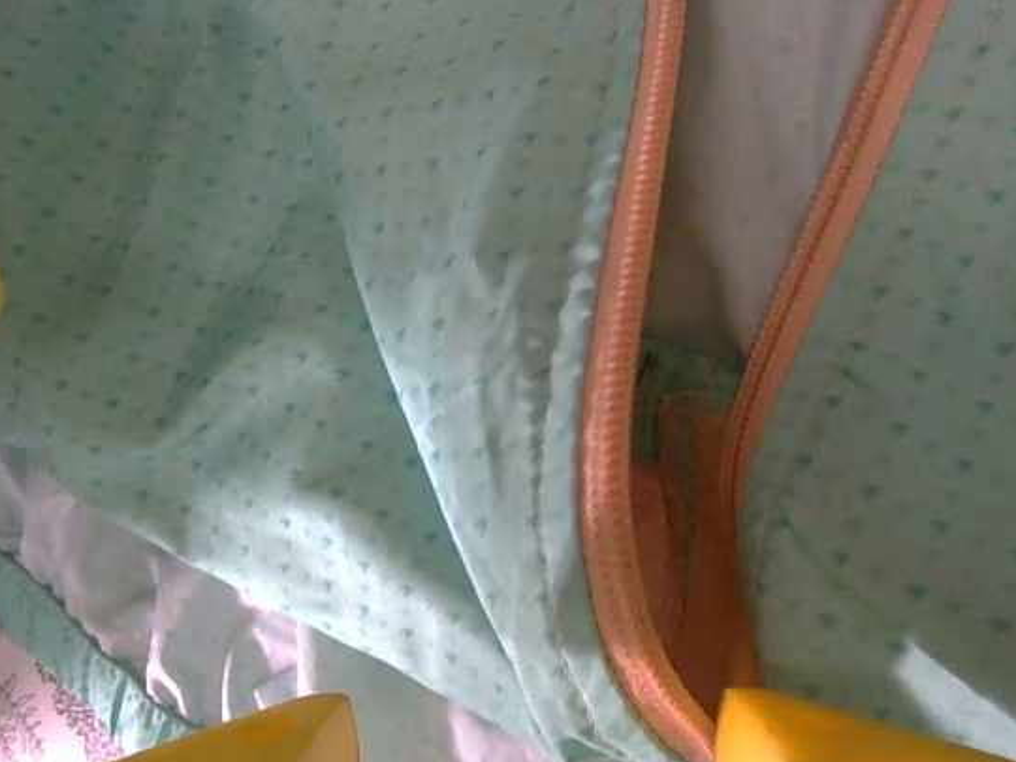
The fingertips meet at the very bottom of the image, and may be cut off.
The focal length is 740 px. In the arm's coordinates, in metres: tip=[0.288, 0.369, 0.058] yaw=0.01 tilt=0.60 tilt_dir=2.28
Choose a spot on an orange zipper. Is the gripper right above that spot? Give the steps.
Orange zipper: pixel (621, 371)
Going straight down, the gripper lands at: (559, 708)
Error right in the picture ≈ 0.009 m
Error up in the picture ≈ 0.045 m
Picture right, in the arm's axes = (cos(yaw), sin(yaw)) = (cos(0.01), sin(0.01)) = (1.000, 0.010)
Picture up, in the arm's axes = (-sin(yaw), cos(yaw)) = (-0.010, 1.000)
Move = error right × picture right + error up × picture up = 0.009 × (1.000, 0.010) + 0.045 × (-0.010, 1.000) = (0.009, 0.045) m
Goal = tip + move = (0.288, 0.369) + (0.009, 0.045) = (0.297, 0.414) m
Distance to move = √(0.009² + 0.045²) = 0.046 m
Lined up (within 0.02 m)? 0.046 ≥ 0.02, so no
